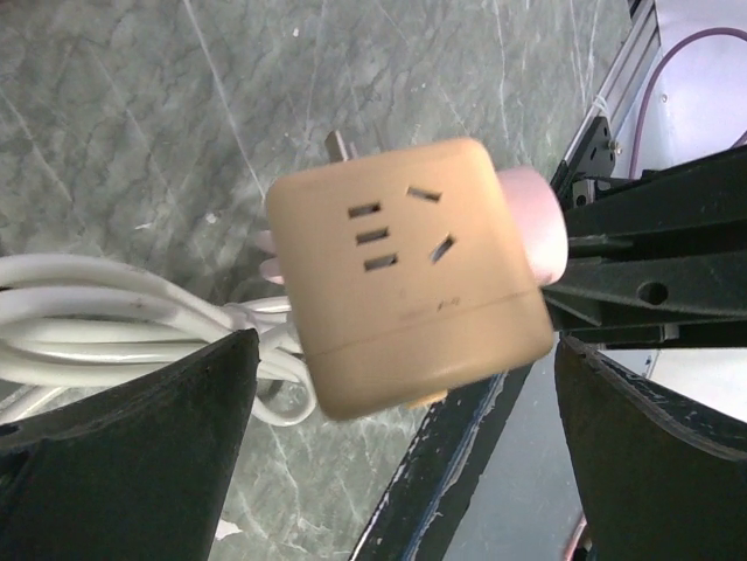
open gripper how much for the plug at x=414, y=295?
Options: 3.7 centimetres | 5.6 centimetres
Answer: 5.6 centimetres
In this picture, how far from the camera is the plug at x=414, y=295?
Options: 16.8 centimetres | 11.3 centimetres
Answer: 11.3 centimetres
